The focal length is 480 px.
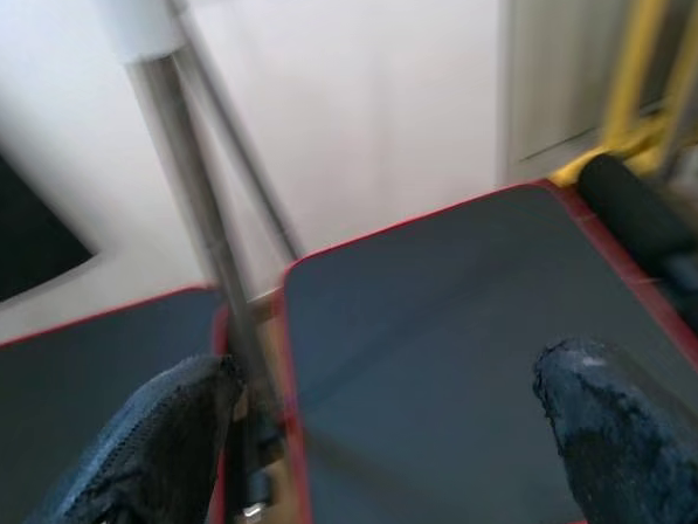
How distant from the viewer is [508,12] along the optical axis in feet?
2.456

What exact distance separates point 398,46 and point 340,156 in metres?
0.210

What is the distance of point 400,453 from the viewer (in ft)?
0.998

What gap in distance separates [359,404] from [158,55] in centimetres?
24.3

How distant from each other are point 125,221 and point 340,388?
1.997 feet

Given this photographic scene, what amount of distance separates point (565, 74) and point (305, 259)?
0.804m

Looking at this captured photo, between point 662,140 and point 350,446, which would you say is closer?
point 350,446

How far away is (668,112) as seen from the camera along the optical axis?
89.7cm

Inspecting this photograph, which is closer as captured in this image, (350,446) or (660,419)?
(660,419)

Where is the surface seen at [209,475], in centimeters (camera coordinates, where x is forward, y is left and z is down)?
(8.9, 2.6, 4.0)

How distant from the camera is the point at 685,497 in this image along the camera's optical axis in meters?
0.061

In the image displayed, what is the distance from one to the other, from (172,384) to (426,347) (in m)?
0.268

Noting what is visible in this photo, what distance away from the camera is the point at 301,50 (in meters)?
0.663

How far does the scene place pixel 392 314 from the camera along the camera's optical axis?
0.352 m

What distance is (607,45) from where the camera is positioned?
0.927 meters

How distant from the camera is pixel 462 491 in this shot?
0.938 ft

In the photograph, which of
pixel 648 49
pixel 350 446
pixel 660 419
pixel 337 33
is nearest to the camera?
pixel 660 419

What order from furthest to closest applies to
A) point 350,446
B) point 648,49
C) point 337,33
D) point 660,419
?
1. point 648,49
2. point 337,33
3. point 350,446
4. point 660,419

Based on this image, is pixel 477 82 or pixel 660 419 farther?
pixel 477 82

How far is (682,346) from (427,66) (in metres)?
0.607

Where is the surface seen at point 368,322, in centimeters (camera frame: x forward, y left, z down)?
(35.4, -1.5, 4.5)

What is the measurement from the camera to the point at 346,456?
31.2 cm

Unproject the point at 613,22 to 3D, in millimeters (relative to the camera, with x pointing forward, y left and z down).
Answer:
(895, -503, -456)
